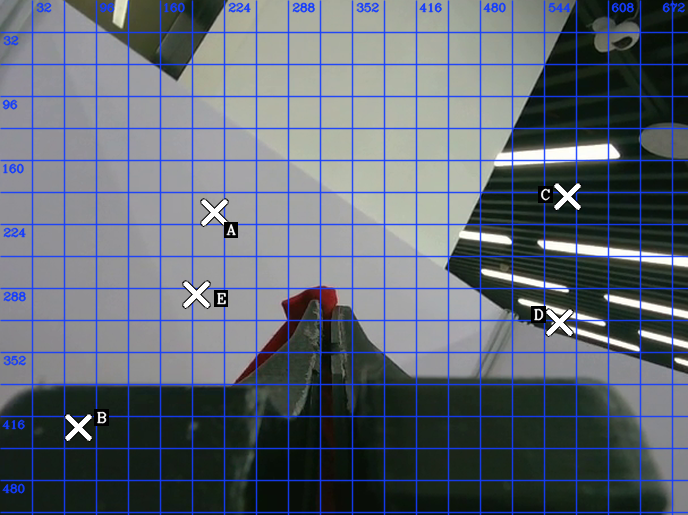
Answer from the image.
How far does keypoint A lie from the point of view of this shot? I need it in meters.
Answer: 0.82
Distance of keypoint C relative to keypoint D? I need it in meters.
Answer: 1.93
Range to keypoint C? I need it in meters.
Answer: 2.65
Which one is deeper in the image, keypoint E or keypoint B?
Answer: keypoint E
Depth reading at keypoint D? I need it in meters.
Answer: 4.17
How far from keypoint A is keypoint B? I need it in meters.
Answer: 0.83
